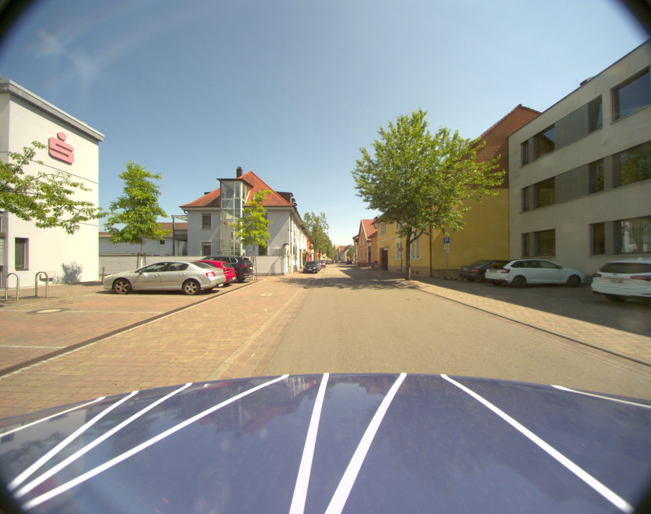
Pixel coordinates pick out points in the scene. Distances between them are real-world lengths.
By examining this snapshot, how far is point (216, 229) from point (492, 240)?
2576 centimetres

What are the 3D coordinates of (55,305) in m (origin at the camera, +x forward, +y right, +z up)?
(7.67, -9.10, -1.54)

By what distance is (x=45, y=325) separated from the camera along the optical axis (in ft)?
18.3

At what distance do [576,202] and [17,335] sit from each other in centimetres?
2266

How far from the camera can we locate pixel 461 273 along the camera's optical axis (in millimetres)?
14688

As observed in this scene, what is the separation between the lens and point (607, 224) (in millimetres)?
11487

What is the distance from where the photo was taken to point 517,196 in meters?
16.9

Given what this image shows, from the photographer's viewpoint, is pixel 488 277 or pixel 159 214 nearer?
pixel 488 277

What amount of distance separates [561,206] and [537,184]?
2.47m

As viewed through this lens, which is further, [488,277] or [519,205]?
[519,205]

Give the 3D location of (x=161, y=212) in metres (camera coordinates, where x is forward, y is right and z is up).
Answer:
(13.23, -9.57, 2.70)

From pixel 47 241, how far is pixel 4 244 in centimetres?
156

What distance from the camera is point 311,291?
12355 mm

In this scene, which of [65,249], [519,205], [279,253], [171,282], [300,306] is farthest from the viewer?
[279,253]

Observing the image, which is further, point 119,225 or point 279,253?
point 279,253

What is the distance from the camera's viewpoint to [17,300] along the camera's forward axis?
27.3 ft

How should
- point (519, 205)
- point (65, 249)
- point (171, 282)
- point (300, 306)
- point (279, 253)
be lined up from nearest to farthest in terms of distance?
1. point (300, 306)
2. point (171, 282)
3. point (65, 249)
4. point (519, 205)
5. point (279, 253)

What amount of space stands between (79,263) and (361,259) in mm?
43253

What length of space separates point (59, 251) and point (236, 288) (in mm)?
9705

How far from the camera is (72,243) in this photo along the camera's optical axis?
516 inches

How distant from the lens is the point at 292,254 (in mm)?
27099

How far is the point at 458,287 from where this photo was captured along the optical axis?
12.7 metres

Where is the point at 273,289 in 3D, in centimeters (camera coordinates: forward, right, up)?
(1261, -292, -166)
